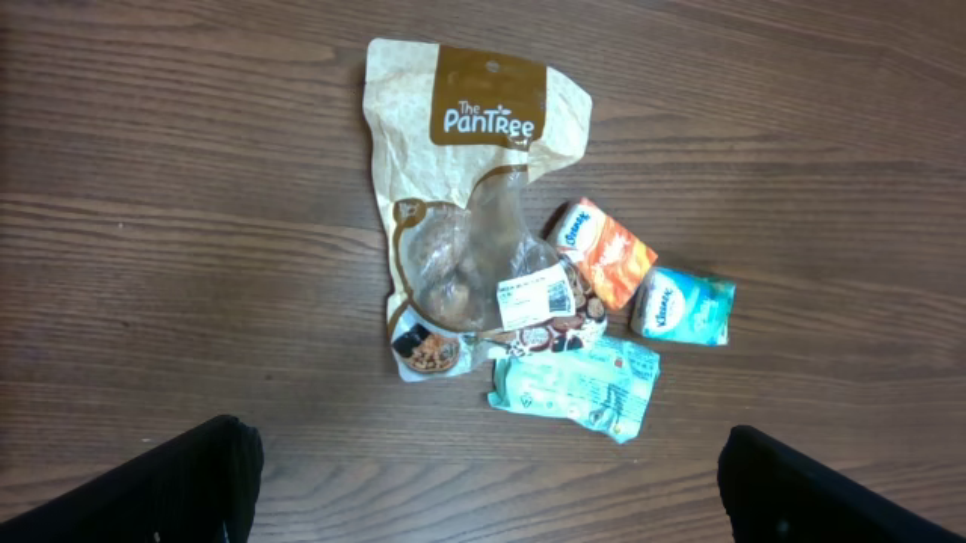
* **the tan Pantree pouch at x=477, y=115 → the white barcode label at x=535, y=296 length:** 0.11 m
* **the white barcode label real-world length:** 0.05 m
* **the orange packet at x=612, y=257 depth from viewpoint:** 0.35 m
